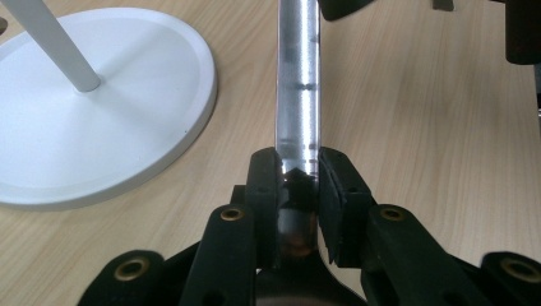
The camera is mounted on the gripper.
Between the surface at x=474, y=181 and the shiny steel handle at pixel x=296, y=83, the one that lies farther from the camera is the surface at x=474, y=181.
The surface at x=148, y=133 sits 20.4cm from the camera.
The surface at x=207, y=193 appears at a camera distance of 19.1cm.
